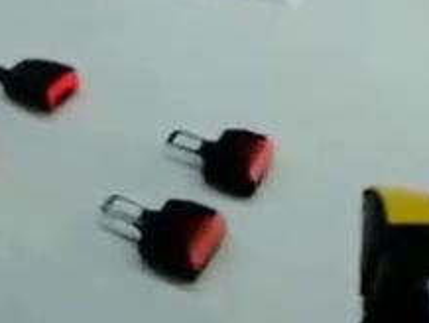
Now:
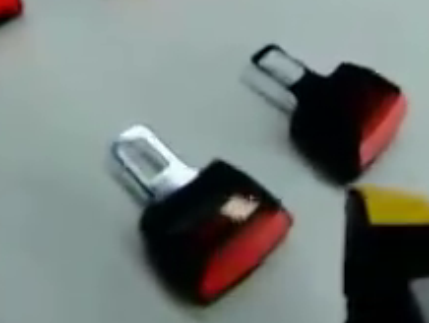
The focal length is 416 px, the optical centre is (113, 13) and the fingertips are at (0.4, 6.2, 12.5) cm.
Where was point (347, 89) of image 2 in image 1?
[232, 145]
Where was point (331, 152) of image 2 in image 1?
[235, 183]
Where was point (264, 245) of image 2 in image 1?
[215, 233]
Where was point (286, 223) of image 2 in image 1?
[224, 223]
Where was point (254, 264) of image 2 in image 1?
[214, 249]
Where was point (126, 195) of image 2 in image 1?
[118, 237]
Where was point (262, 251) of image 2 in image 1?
[215, 237]
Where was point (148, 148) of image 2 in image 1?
[120, 206]
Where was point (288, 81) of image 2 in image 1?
[194, 149]
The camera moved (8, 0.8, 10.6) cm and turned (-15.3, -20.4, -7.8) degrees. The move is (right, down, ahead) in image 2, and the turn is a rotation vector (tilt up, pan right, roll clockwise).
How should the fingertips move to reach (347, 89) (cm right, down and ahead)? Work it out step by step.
Match in image 1: (232, 145)
Lens distortion: too large to triangulate
Depth ≈ 17.5 cm
Right of the camera ≈ 11.2 cm
Down from the camera ≈ 3.7 cm
Offset = (right, down, depth) - fingertips = (11.2, 3.7, 17.5) - (0.4, 6.2, 12.5) = (10.8, -2.5, 5.0) cm
Between the fingers? no
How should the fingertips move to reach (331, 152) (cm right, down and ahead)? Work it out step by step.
Match in image 1: (235, 183)
Lens distortion: too large to triangulate
Depth ≈ 16.7 cm
Right of the camera ≈ 10.1 cm
Down from the camera ≈ 6.5 cm
Offset = (right, down, depth) - fingertips = (10.1, 6.5, 16.7) - (0.4, 6.2, 12.5) = (9.7, 0.3, 4.2) cm
Between the fingers? no
